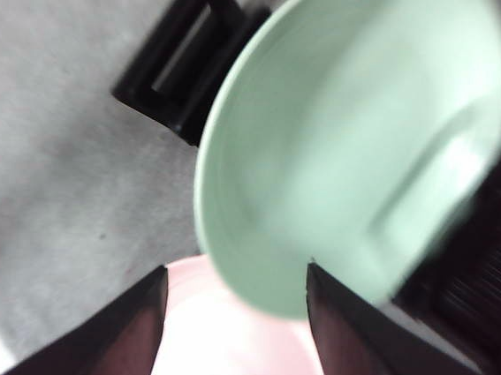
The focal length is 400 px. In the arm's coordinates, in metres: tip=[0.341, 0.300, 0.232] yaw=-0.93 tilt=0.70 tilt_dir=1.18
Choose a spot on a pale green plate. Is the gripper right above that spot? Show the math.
Pale green plate: pixel (356, 125)
Where the gripper would land: (335, 275)
Error right in the image ≈ 0.028 m
Error up in the image ≈ 0.085 m
Image right, in the arm's axes = (cos(yaw), sin(yaw)) = (cos(-0.93), sin(-0.93)) = (0.598, -0.802)
Image up, in the arm's axes = (-sin(yaw), cos(yaw)) = (0.802, 0.598)
Move = error right × image right + error up × image up = 0.028 × (0.598, -0.802) + 0.085 × (0.802, 0.598) = (0.085, 0.028) m
Goal = tip + move = (0.341, 0.300) + (0.085, 0.028) = (0.426, 0.328) m
Length of the move = √(0.085² + 0.028²) = 0.089 m
Lined up (within 0.02 m)? 0.089 ≥ 0.02, so no
